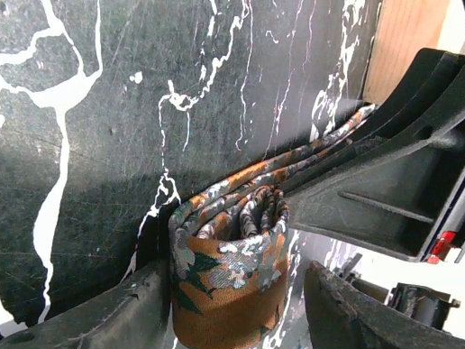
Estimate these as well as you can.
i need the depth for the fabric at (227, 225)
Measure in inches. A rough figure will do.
About 6 in.
